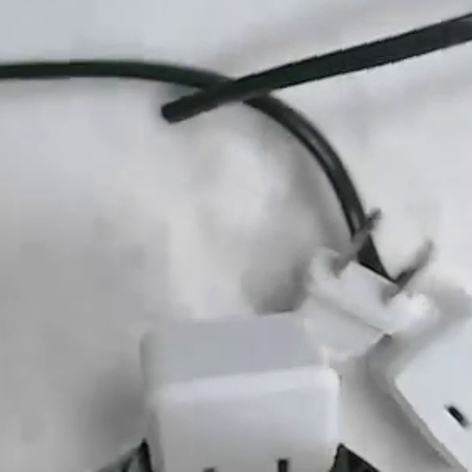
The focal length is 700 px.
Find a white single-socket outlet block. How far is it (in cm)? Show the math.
Position in the image: (243, 389)
Edges: (154, 465), (336, 451)
Apparent size = sqrt((336 - 154)^2 + (465 - 451)^2) = 183 px
True size: about 3.0 cm
Distance = focal length * true size / apparent size = 700 * 3.0 / 183 = 11.5 cm
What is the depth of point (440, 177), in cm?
13.3
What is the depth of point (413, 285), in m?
0.14
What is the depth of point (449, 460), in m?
0.14
